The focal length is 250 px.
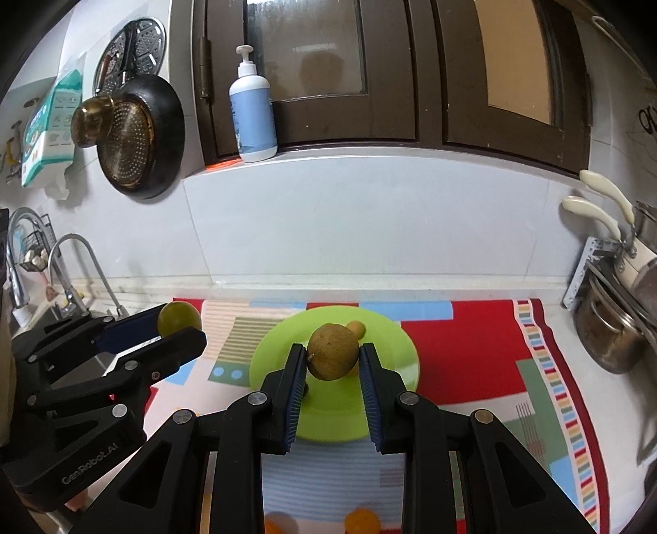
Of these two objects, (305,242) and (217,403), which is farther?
(305,242)

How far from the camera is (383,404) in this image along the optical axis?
2.95 inches

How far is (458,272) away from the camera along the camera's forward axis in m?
0.381

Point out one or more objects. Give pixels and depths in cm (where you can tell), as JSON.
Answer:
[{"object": "round brown fruit", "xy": [332, 356], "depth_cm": 10.9}, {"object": "metal pot", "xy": [612, 328]}, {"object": "patterned mat", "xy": [472, 349], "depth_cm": 32.3}, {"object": "small tan fruit", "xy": [356, 328]}, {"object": "soap bottle", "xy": [252, 119], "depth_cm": 28.3}, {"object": "green fruit", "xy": [177, 317], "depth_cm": 12.5}]

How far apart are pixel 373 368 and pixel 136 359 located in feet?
0.342

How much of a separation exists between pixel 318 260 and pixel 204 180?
0.223m

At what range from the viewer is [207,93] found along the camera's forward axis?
0.295 meters

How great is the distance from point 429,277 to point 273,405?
1.201 feet

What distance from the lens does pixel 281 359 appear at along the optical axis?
0.332 m

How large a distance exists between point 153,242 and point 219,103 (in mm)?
290

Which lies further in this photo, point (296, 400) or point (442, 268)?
point (442, 268)

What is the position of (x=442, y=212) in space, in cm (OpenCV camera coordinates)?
(15.7, -10.0, 32.9)

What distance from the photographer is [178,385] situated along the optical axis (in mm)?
301

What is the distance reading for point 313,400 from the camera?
0.283m

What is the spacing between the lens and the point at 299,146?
355 mm

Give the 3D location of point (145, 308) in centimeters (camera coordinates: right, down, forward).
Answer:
(-42.7, 5.9, 46.0)

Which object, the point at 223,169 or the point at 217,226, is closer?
the point at 223,169

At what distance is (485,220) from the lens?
324 mm
